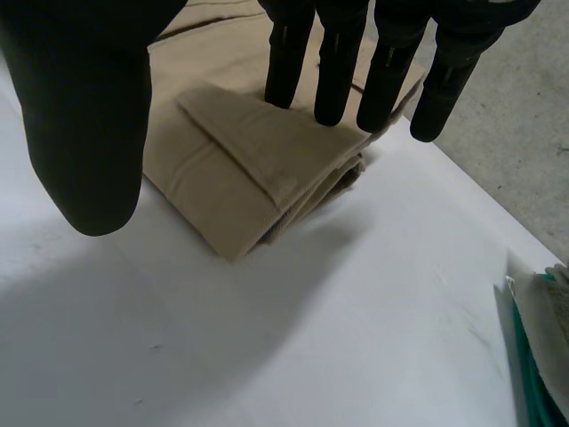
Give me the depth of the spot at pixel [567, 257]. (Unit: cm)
About 50.5 centimeters.

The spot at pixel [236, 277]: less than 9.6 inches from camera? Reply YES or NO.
YES

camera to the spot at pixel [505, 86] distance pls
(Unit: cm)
49.3 centimeters, roughly.

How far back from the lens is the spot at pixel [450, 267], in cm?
I'd estimate 26.3 centimeters.

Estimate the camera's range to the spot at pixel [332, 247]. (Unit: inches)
Roughly 7.6 inches.

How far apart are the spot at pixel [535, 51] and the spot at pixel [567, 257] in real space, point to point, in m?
My estimate is 0.295 meters.

